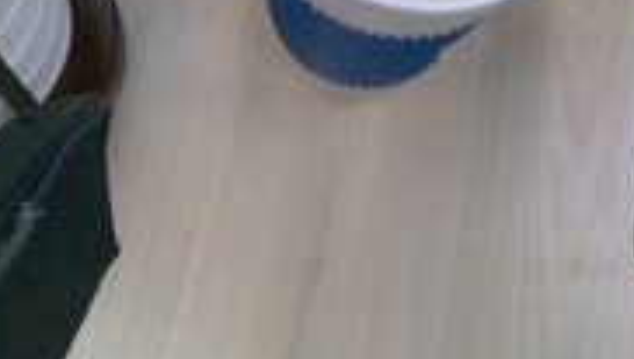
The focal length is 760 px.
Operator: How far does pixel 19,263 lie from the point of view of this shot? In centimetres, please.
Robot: 7.5 centimetres.
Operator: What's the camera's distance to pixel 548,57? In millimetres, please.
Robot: I'd say 262 millimetres.
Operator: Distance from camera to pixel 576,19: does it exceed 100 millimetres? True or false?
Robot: true
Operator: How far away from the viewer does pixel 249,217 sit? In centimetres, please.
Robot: 23.7 centimetres, roughly.
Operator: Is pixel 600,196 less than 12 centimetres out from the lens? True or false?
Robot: false
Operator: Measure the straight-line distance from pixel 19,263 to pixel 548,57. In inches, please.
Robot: Just about 8.8 inches.
